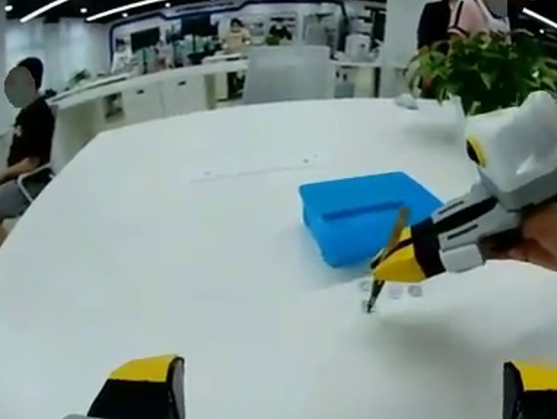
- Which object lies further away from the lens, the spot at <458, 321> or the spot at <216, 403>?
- The spot at <458, 321>.
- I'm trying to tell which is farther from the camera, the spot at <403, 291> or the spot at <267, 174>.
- The spot at <267, 174>.
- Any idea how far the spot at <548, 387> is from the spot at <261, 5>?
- 489.9 centimetres.
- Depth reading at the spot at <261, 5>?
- 386.0 centimetres.
